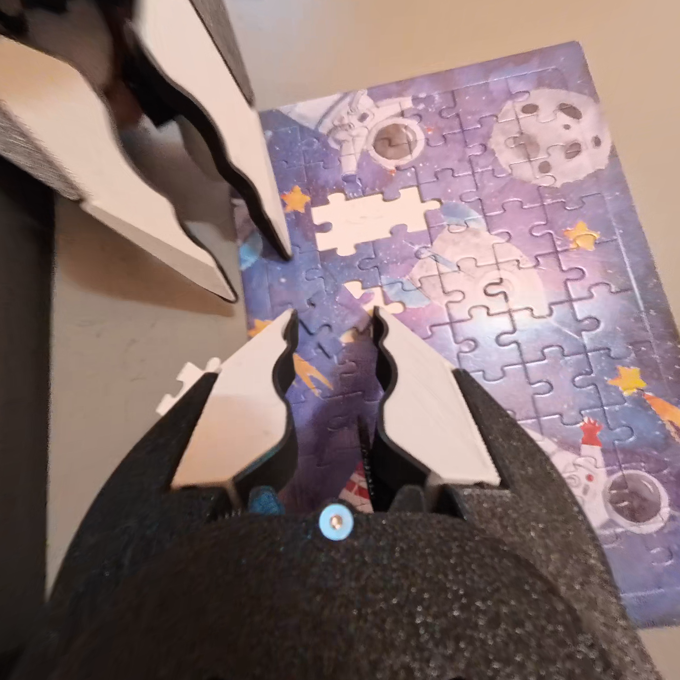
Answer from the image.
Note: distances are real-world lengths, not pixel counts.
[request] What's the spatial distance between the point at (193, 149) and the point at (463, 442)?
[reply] roughly 18.4 cm
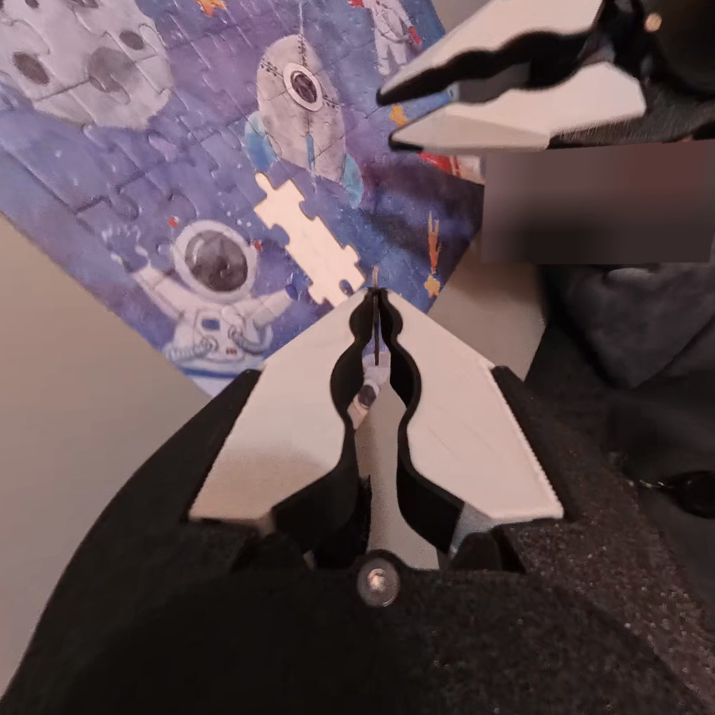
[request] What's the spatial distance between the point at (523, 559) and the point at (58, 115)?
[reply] roughly 17.7 cm
